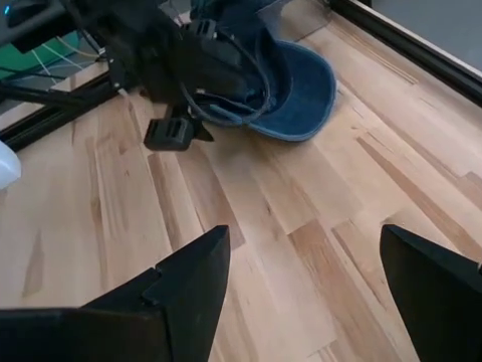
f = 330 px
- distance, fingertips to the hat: 16 inches
